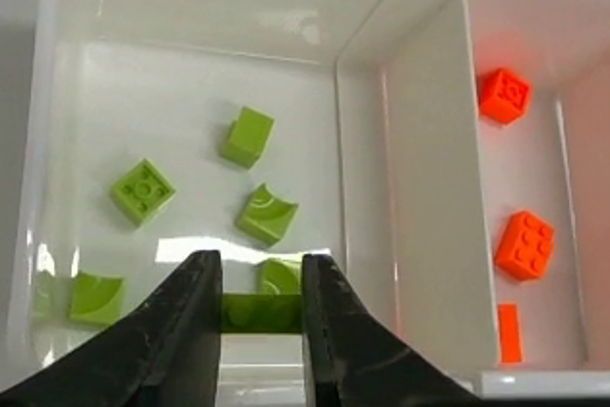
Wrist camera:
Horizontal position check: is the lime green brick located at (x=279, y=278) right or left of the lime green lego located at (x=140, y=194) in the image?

right

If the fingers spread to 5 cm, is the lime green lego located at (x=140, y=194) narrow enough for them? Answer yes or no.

yes

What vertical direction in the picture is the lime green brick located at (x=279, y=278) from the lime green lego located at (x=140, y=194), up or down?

down

